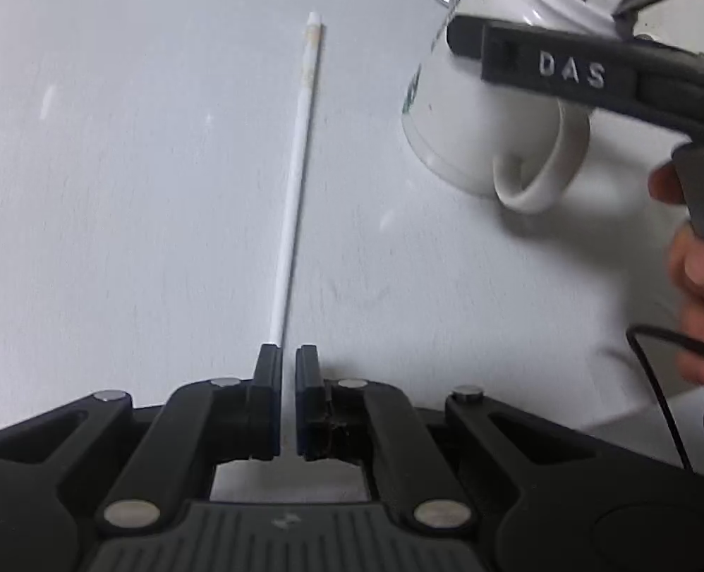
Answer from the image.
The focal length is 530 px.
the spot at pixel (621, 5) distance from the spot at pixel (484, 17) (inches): 2.4
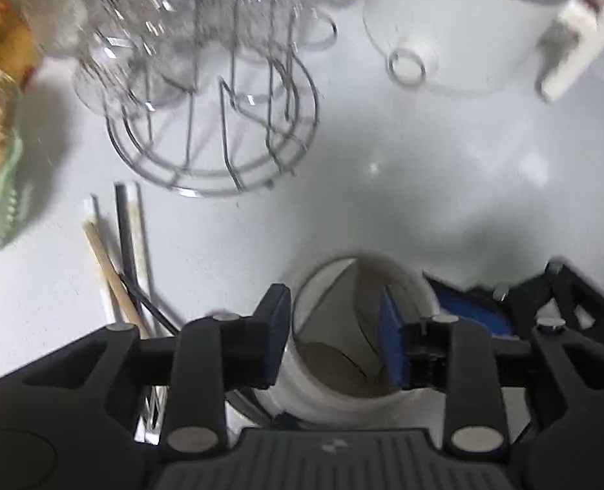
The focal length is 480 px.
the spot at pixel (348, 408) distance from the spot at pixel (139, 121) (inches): 10.8
